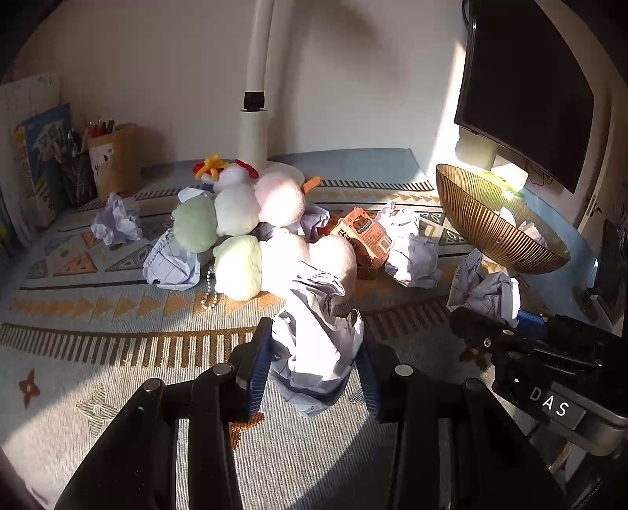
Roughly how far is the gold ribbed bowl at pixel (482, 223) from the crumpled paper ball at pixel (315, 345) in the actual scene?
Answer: 24.2 cm.
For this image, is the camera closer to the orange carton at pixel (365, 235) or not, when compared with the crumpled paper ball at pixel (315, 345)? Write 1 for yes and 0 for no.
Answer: 0
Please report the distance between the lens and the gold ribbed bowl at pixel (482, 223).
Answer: 21.7 cm.
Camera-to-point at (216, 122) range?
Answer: 35.3 cm.
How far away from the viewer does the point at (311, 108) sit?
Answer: 37.5 cm.
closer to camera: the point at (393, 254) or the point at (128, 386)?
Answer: The point at (128, 386).
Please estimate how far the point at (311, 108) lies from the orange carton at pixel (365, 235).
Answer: 30.3 cm.
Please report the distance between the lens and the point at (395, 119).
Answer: 41.3 cm.
